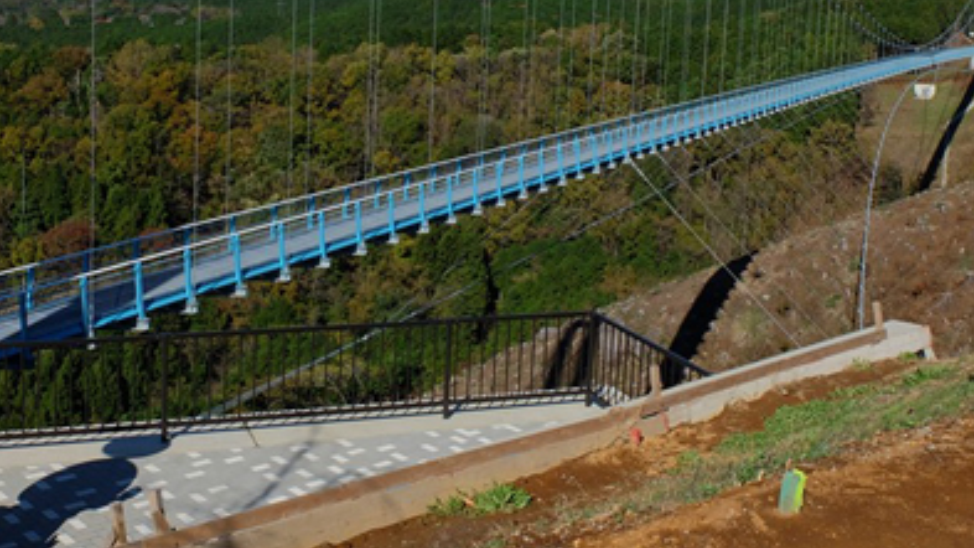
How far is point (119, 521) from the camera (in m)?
5.230
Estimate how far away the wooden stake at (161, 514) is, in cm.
532.4
